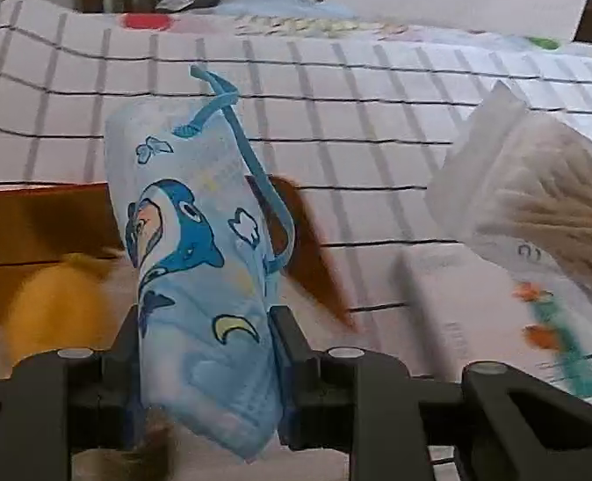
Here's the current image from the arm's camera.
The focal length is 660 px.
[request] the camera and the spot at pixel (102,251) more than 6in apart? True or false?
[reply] True.
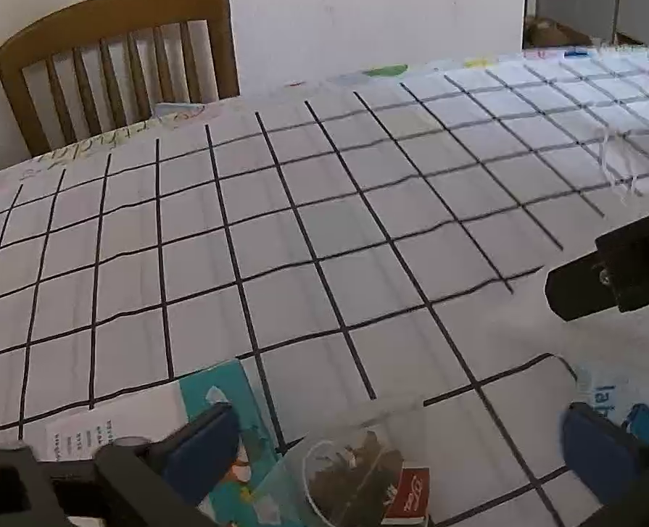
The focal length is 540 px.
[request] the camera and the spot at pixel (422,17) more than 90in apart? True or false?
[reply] False.
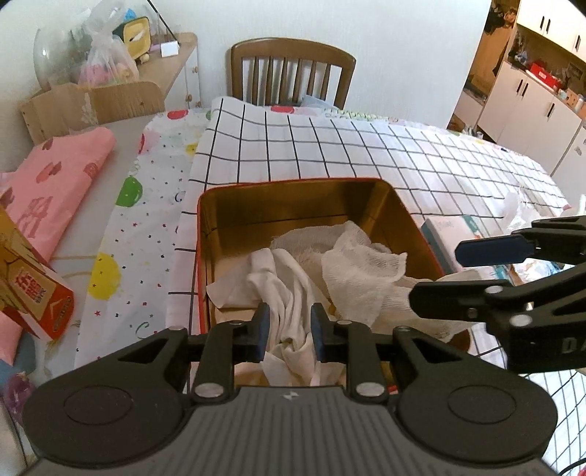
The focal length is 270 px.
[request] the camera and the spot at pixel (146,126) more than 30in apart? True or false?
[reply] False.
